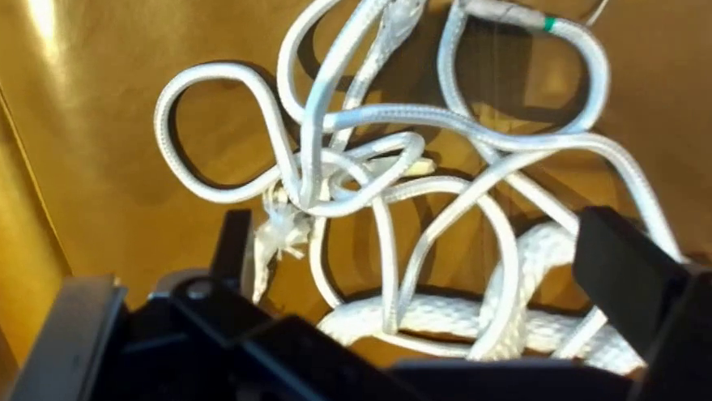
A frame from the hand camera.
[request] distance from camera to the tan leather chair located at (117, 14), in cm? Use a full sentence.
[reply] The range from the camera to the tan leather chair located at (117, 14) is 24.0 cm.
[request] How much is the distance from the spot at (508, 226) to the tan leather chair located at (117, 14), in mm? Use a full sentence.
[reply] The spot at (508, 226) and the tan leather chair located at (117, 14) sit about 186 mm from each other.
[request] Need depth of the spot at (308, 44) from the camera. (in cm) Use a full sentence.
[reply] The camera sees the spot at (308, 44) at a depth of 23.4 cm.
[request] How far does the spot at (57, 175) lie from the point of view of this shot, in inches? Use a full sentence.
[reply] The depth of the spot at (57, 175) is 11.2 in.
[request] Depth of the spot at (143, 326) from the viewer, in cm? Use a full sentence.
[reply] The depth of the spot at (143, 326) is 10.9 cm.
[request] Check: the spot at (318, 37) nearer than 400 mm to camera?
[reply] yes
